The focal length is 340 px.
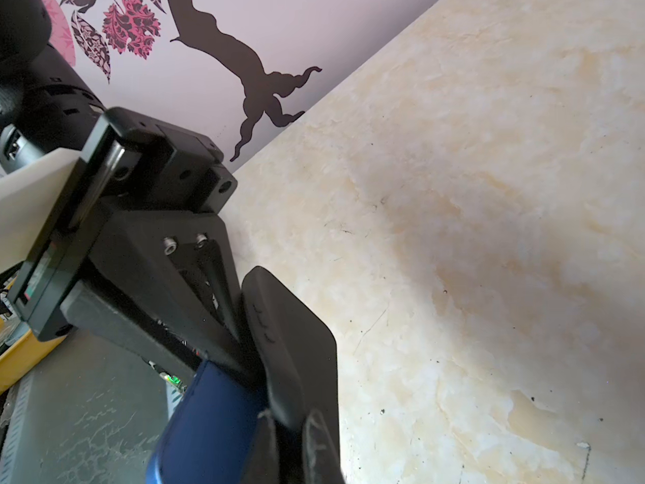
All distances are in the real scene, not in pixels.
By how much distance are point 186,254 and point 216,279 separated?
0.019 meters

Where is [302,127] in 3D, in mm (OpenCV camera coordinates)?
(-41, -197, 626)

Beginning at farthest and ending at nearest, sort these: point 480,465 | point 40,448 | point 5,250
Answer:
point 40,448
point 480,465
point 5,250

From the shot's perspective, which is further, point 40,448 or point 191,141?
point 40,448

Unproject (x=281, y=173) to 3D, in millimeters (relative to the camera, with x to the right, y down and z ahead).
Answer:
(-74, -111, 585)

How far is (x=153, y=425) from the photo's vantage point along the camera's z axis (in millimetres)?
428

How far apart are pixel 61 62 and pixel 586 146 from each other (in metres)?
0.449

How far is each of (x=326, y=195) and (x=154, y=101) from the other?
0.366 meters

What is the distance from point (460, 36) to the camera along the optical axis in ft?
1.807

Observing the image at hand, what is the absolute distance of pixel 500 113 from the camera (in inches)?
17.34

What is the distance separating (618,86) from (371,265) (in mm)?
311

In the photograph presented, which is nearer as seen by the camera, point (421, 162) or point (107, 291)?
point (107, 291)

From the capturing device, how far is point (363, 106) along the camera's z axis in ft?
1.892

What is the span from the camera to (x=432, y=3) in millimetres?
699

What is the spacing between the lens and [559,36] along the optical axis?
0.460 metres

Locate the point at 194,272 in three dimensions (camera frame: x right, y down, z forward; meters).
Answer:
(-0.059, 0.013, 0.151)

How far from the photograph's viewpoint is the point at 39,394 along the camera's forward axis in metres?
0.579

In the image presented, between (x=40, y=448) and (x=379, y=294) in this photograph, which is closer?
(x=379, y=294)

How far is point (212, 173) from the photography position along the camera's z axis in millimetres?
157

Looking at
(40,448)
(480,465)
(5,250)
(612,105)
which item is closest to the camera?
(5,250)

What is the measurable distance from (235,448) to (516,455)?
25.1 centimetres

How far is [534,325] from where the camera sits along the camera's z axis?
1.021ft

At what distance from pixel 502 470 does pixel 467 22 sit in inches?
22.49
